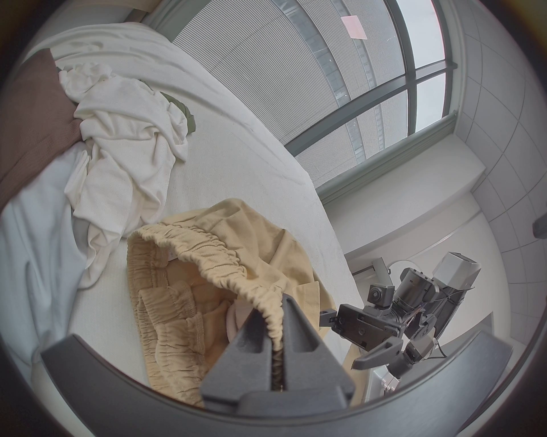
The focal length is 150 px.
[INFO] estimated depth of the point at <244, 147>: 18.0 inches
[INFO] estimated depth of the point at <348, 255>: 78.4 inches
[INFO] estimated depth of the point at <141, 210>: 4.4 inches
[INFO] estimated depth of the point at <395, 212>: 63.0 inches
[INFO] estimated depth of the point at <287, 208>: 20.1 inches
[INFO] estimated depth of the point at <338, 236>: 77.4 inches
